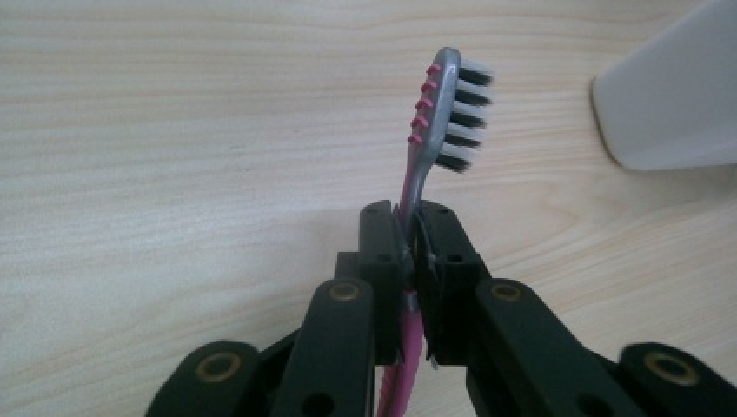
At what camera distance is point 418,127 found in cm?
9.5

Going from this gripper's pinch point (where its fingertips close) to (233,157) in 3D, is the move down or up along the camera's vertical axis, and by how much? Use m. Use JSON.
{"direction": "up", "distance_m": 0.030}

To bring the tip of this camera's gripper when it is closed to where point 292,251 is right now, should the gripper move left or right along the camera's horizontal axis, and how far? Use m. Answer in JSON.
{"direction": "left", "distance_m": 0.043}

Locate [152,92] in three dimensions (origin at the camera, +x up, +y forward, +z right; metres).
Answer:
(0.050, 0.163, -0.094)

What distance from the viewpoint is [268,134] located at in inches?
6.90

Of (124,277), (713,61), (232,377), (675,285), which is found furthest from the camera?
(675,285)

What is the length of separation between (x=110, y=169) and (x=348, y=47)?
0.125m

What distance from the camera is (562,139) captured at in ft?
0.752

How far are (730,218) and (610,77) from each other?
142mm

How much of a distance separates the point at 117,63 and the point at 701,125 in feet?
0.912

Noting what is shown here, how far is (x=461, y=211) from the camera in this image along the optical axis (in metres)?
0.198

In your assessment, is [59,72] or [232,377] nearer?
[232,377]

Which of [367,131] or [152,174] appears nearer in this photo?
[152,174]

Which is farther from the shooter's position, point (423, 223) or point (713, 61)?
point (713, 61)

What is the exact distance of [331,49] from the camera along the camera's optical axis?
7.62 inches

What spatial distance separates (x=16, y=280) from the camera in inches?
5.37

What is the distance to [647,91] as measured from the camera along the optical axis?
20.7 cm

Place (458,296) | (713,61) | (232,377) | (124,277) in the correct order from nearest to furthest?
(232,377), (458,296), (124,277), (713,61)

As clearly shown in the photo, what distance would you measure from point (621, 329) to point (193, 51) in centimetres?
27.0

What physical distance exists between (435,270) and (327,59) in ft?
0.481

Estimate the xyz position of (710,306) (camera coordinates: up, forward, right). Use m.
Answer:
(-0.063, 0.241, 0.219)

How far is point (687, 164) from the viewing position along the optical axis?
22.6 centimetres

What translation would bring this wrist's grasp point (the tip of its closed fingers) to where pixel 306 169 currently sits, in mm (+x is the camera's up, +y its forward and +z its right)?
(26, 64, -39)

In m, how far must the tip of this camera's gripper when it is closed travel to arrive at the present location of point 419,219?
0.016

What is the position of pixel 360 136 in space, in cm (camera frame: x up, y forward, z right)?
(3.6, 18.9, -0.4)

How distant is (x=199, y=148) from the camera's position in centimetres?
16.5

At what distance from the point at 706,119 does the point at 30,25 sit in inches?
12.17
